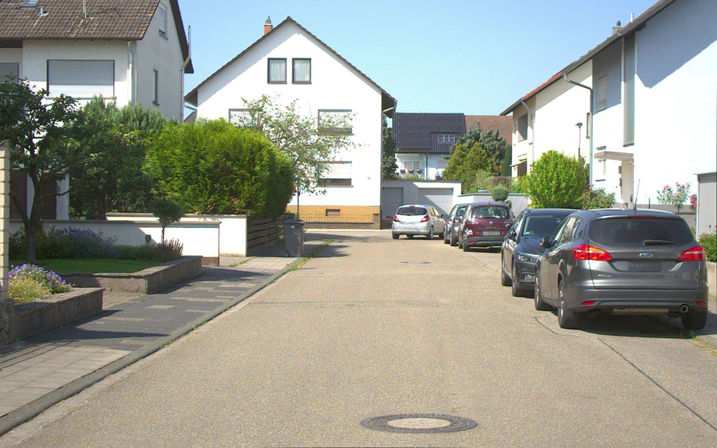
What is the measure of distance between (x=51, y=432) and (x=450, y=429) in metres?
2.72

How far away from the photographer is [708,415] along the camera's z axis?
9720mm

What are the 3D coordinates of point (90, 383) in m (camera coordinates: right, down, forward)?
(-2.24, 1.38, 10.82)

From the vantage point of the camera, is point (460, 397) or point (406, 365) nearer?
point (460, 397)

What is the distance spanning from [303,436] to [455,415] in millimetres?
1312

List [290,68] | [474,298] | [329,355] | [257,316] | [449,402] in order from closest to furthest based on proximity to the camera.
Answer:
[449,402] < [329,355] < [257,316] < [474,298] < [290,68]

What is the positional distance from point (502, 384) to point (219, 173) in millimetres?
24646

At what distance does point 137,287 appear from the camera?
20497mm

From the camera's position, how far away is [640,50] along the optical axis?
44015mm

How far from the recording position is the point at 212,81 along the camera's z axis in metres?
69.6

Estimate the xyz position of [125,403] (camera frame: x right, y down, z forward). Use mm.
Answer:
(-1811, 1436, 10040)

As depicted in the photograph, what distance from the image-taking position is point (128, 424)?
9.02 meters

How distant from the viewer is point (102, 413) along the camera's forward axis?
9480 mm

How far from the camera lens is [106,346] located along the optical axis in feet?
44.5

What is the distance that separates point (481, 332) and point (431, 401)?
5.55 meters

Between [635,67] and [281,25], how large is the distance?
35.1 meters

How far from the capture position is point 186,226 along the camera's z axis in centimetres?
2915

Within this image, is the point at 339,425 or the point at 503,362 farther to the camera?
the point at 503,362

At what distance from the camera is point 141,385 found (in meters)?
10.9

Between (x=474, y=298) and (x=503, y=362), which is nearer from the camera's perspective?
(x=503, y=362)

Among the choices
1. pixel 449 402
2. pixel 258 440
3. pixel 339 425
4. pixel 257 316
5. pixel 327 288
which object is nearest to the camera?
pixel 258 440

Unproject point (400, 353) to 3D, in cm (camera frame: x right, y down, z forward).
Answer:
(45, 135, 1301)

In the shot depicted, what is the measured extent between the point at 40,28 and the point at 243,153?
15.1 metres
